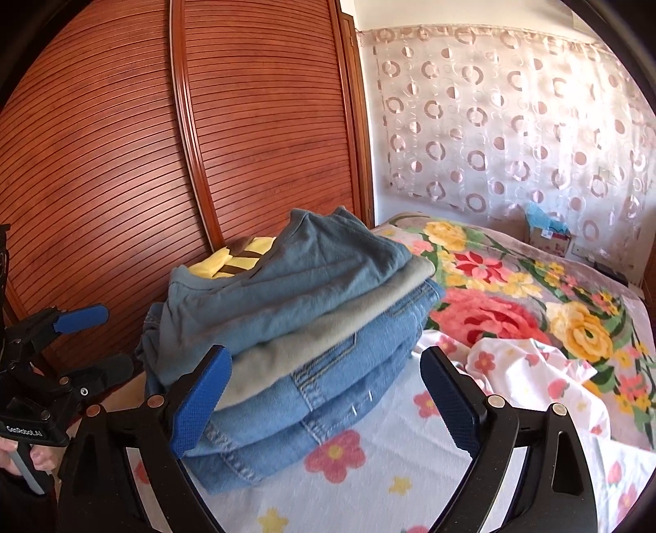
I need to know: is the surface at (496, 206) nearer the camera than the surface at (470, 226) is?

no

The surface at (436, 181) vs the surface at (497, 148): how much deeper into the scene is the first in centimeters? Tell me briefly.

45.0 centimeters more distance.

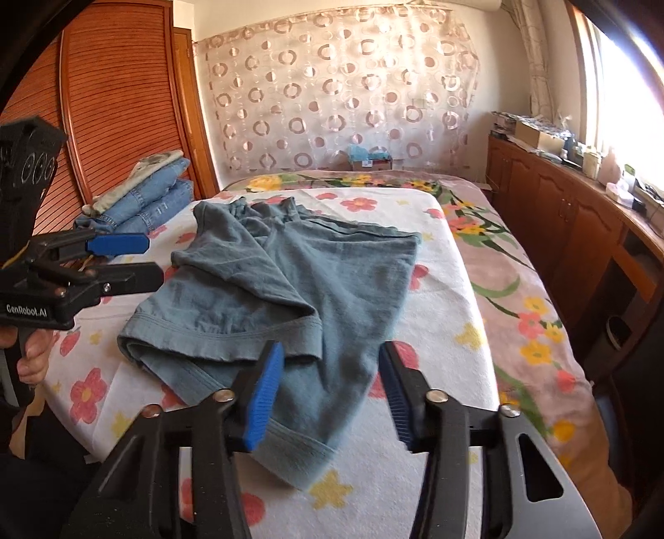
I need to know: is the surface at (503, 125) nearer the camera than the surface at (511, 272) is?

no

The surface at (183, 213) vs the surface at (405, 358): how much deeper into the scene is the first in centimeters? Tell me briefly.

30.0 centimeters more distance.

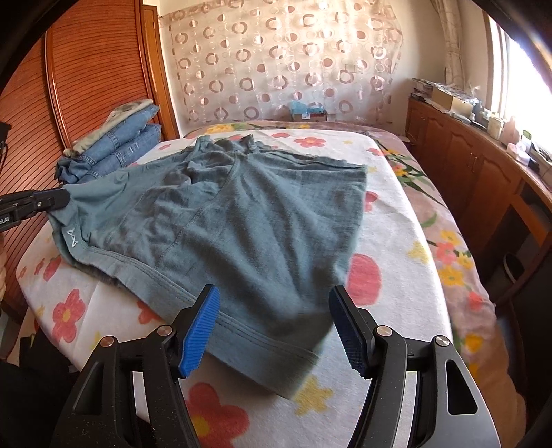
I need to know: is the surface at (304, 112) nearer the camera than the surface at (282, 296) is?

no

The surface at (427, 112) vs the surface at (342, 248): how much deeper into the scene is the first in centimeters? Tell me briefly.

105.1 centimeters more distance.

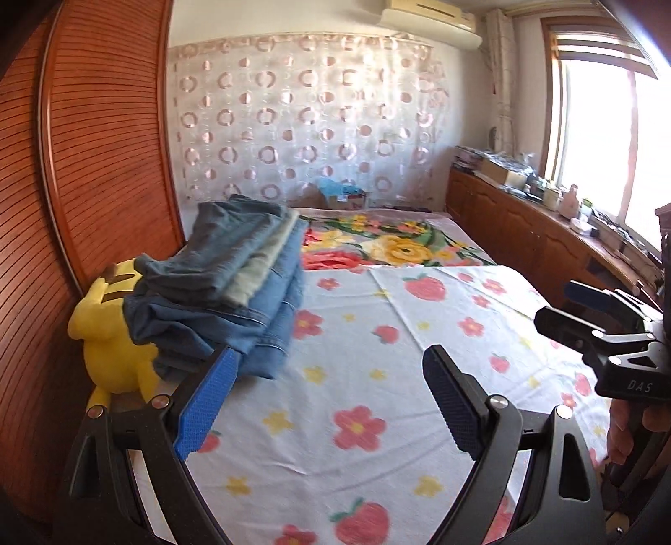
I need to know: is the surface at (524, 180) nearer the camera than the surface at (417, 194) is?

yes

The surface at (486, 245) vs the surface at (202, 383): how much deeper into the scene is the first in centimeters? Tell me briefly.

159.7 centimeters more distance.

